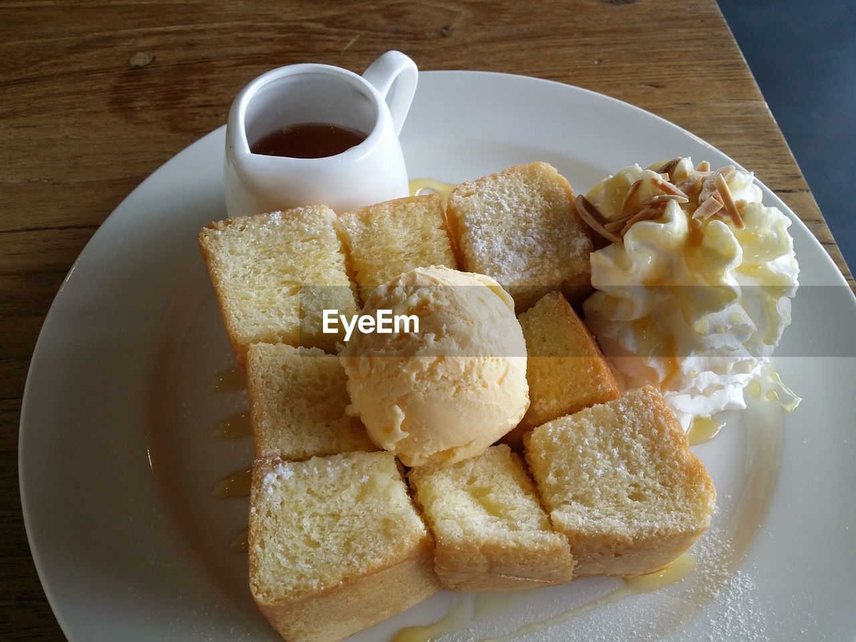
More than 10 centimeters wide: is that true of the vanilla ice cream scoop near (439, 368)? no
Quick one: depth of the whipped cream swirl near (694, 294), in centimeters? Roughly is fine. 28 centimeters
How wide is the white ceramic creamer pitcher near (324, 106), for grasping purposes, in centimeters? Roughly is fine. 5 centimeters
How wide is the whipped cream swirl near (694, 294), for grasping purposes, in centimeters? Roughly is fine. 6 centimeters
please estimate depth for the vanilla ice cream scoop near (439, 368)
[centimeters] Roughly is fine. 26 centimeters
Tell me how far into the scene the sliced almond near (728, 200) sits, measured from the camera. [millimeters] 281 millimeters
